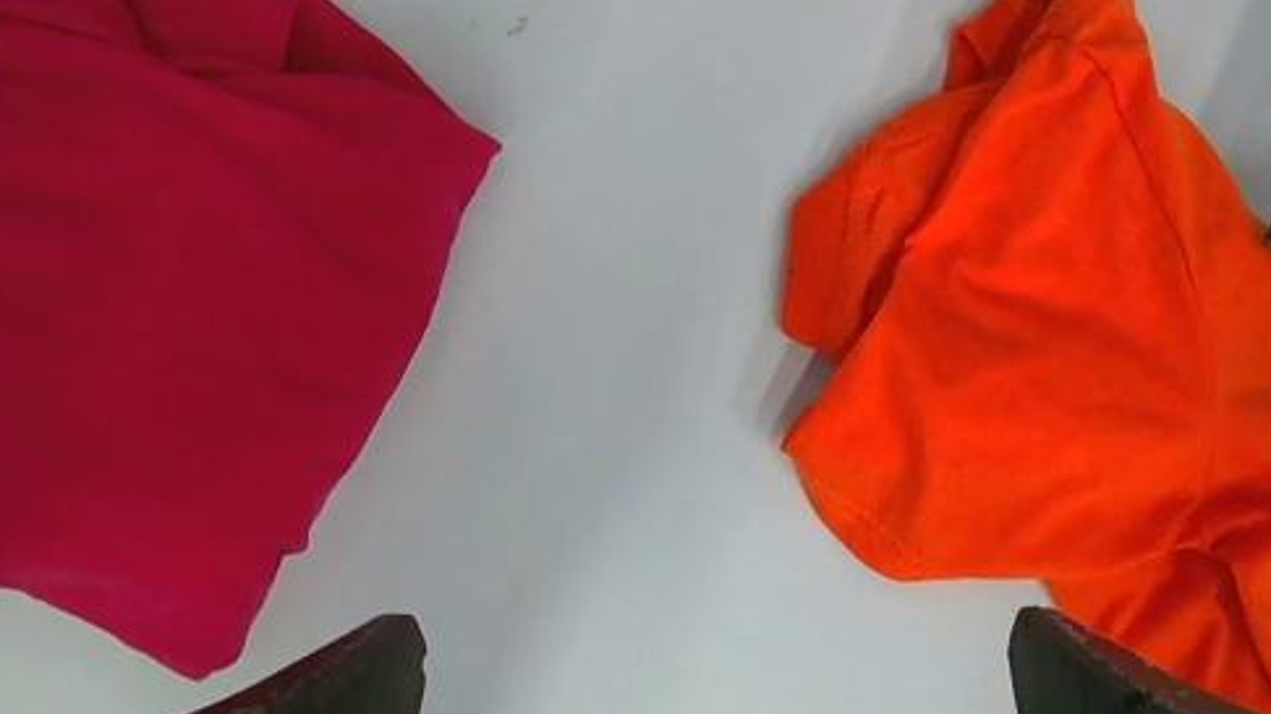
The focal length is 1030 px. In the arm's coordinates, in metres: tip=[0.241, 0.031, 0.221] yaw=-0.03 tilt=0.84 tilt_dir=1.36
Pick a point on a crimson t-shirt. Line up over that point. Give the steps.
Crimson t-shirt: at (116, 262)
Where the gripper would land: (602, 525)
Gap right in the picture ≈ -0.138 m
Gap up in the picture ≈ 0.081 m
Picture right, in the arm's axes = (cos(yaw), sin(yaw)) = (cos(-0.03), sin(-0.03)) = (1.000, -0.030)
Picture up, in the arm's axes = (-sin(yaw), cos(yaw)) = (0.030, 1.000)
Move = gap right · picture right + gap up · picture up = -0.138 · (1.000, -0.030) + 0.081 · (0.030, 1.000) = (-0.136, 0.085) m
Target = tip + move = (0.241, 0.031) + (-0.136, 0.085) = (0.105, 0.116) m
Distance to move = √((-0.136)² + 0.085²) = 0.160 m
Lined up before the move (within 0.02 m)? 0.160 ≥ 0.02, so no
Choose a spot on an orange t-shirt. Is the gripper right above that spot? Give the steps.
Orange t-shirt: at (1110, 398)
Where the gripper would land: (602, 525)
Gap right in the picture ≈ 0.176 m
Gap up in the picture ≈ 0.043 m
Picture right, in the arm's axes = (cos(yaw), sin(yaw)) = (cos(-0.03), sin(-0.03)) = (1.000, -0.030)
Picture up, in the arm's axes = (-sin(yaw), cos(yaw)) = (0.030, 1.000)
Move = gap right · picture right + gap up · picture up = 0.176 · (1.000, -0.030) + 0.043 · (0.030, 1.000) = (0.177, 0.038) m
Target = tip + move = (0.241, 0.031) + (0.177, 0.038) = (0.418, 0.069) m
Distance to move = √(0.177² + 0.038²) = 0.181 m
Lined up (within 0.02 m)? 0.181 ≥ 0.02, so no
